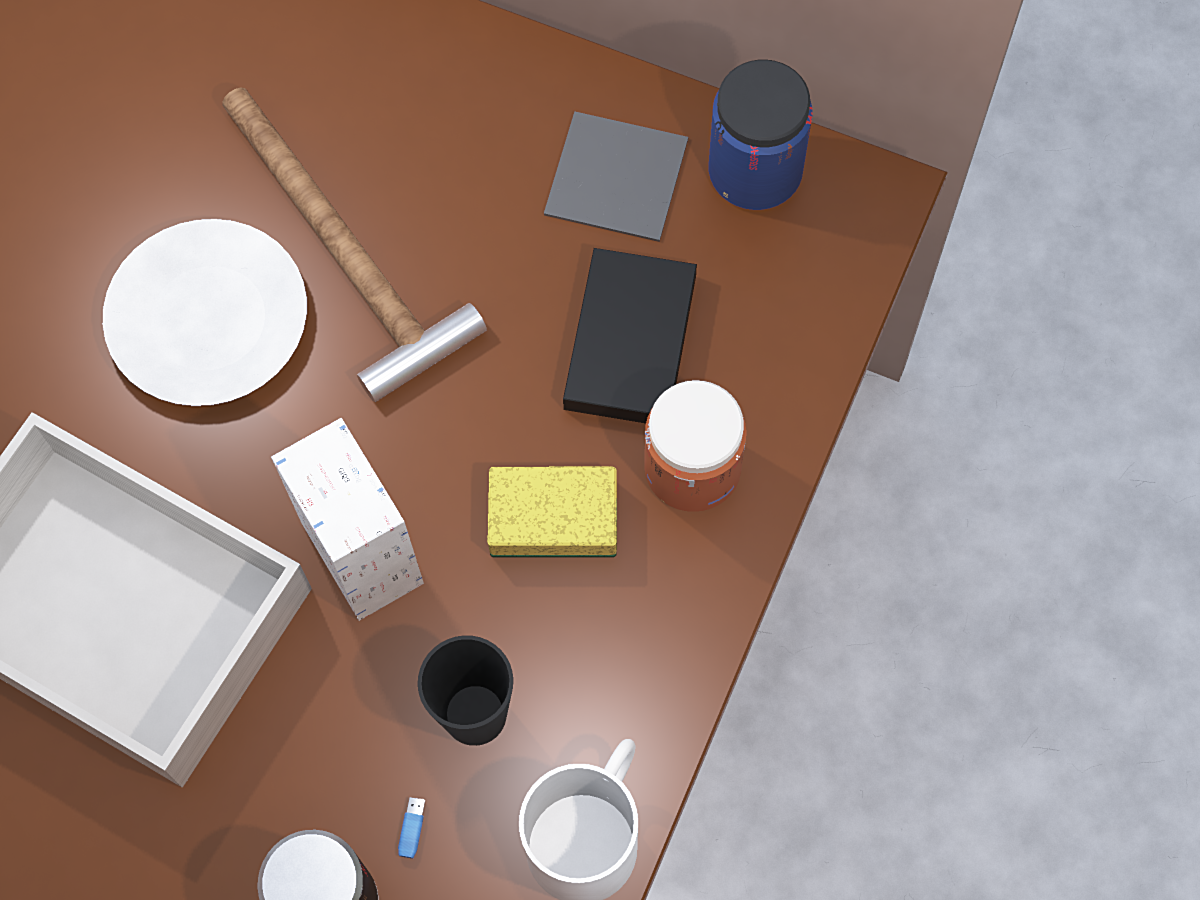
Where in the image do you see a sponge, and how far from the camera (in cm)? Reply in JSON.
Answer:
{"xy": [552, 512], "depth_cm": 163.9}

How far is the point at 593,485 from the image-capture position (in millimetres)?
1647

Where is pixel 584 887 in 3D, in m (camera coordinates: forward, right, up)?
(1.491, -0.011, -0.312)

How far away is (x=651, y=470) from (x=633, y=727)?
0.200 metres

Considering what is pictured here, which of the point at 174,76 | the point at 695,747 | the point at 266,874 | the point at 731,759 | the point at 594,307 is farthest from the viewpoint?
the point at 731,759

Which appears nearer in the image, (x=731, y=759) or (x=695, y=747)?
(x=695, y=747)

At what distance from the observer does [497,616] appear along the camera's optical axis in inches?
64.79

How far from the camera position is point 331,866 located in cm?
146.9

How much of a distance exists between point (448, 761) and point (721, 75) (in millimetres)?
708

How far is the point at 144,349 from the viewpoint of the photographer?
5.641 feet

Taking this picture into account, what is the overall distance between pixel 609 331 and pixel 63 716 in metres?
0.528

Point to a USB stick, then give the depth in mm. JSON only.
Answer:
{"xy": [411, 828], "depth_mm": 1580}

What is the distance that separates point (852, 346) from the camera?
1.723 m

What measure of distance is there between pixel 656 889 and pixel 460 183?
32.10 inches

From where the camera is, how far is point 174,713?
1618 millimetres

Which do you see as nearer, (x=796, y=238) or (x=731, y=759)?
(x=796, y=238)

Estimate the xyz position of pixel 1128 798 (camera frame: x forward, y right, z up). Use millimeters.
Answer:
(2209, 559, -369)

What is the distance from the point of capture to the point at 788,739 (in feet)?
7.336

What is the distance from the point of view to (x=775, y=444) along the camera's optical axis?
1693 mm
